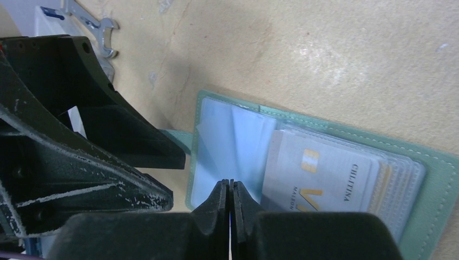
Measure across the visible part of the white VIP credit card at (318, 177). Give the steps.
Actual size: about 5.6 cm
Edges: (266, 168), (372, 188)
Size in pixels = sqrt((372 - 266)^2 + (188 - 168)^2) = 108 px
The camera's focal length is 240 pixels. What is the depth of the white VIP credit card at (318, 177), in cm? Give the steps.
Depth = focal length * actual size / size in pixels = 240 * 5.6 / 108 = 12.4 cm
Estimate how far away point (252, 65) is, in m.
0.16
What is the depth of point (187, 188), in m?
0.22
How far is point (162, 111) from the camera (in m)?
0.23
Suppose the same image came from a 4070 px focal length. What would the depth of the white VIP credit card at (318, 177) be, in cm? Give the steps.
Depth = focal length * actual size / size in pixels = 4070 * 5.6 / 108 = 211.0 cm
